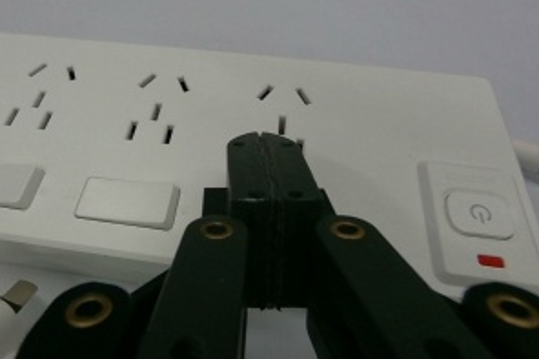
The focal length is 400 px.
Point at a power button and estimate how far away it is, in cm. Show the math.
Location: (479, 214)
Opposite edges: (447, 210), (512, 218)
Span in the image = √((512 - 447)² + (218 - 210)²) = 65 px
Actual span ≈ 1.8 cm
Distance = focal length × actual span / span in the image = 400 × 1.8 / 65 = 11.1 cm
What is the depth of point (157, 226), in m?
0.114
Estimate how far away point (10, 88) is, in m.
0.146
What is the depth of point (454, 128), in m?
0.134
